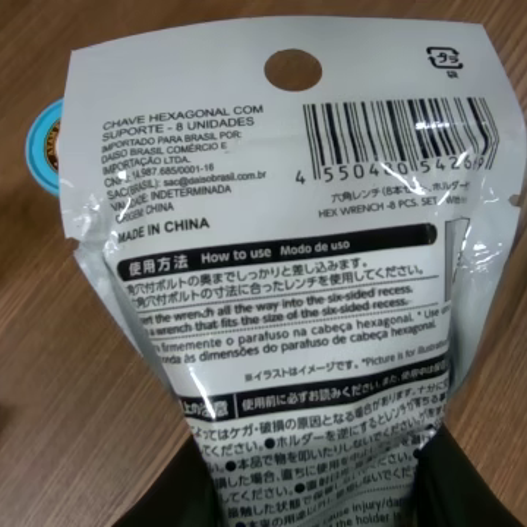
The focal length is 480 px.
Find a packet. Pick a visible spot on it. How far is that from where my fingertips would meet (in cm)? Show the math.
Where the fingertips would meet: at (318, 432), depth: about 9.5 cm
Packet: at (290, 218), depth: about 6.8 cm
Forward = object depth - fingertip depth = 6.8 - 9.5 = -2.7 cm
Right of the fingertips: about -0.4 cm
Down from the fingertips: about -4.0 cm
Distance = sqrt(forward^2 + right^2 + down^2) = sqrt((-2.7)^2 + (-0.4)^2 + (-4.0)^2) = 4.8 cm
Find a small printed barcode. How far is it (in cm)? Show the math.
Position in the image: (407, 131)
Edges: (308, 141), (497, 129)
Span in pixels = sqrt((497 - 308)^2 + (141 - 129)^2) = 189 px
True span: about 3.1 cm
Depth = focal length * true span / span in pixels = 480 * 3.1 / 189 = 7.9 cm
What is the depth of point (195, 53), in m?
0.076
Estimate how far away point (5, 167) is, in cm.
31.9
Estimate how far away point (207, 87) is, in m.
0.073
